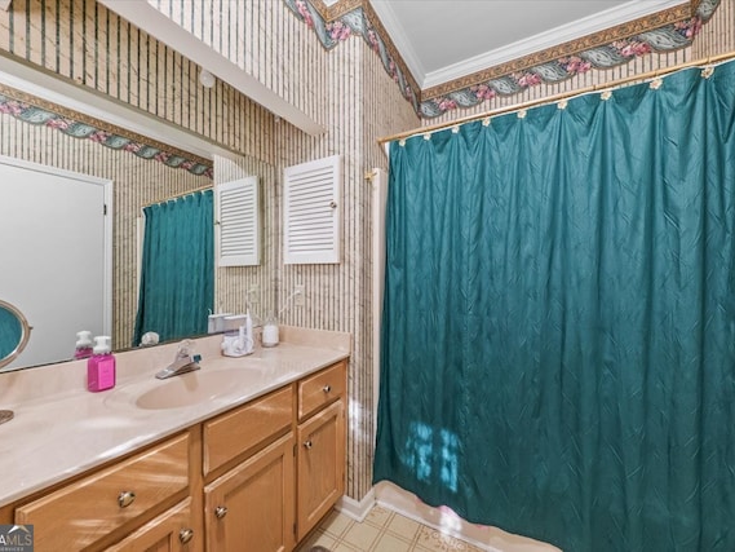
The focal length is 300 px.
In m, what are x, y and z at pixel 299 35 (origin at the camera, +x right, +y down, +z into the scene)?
(-0.32, -1.11, 1.39)

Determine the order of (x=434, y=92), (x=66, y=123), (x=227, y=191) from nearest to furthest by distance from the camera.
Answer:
(x=66, y=123)
(x=227, y=191)
(x=434, y=92)

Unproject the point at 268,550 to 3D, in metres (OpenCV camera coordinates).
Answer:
(-0.36, 0.99, 1.08)

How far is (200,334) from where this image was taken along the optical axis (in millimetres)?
1414

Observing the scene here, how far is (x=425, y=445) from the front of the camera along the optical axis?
1.51m

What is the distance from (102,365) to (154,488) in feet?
1.59

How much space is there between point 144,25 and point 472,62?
1.95 meters

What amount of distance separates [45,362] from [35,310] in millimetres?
168

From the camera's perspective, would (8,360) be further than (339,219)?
No

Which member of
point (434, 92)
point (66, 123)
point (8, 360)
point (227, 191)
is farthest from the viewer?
point (434, 92)

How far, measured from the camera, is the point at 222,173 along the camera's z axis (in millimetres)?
1522

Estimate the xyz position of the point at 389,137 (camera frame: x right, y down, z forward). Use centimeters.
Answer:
(12, -75, 164)

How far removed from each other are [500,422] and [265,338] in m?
1.21

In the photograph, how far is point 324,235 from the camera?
1.55 m

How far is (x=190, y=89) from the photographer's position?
1.30 meters

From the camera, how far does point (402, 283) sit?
62.9 inches

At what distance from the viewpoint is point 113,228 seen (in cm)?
113

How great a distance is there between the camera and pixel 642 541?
114cm

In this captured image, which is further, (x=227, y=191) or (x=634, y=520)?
(x=227, y=191)

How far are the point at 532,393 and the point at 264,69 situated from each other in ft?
5.75

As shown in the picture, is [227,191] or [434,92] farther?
[434,92]

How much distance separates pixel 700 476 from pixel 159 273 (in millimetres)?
2201

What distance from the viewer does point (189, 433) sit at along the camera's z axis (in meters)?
0.83
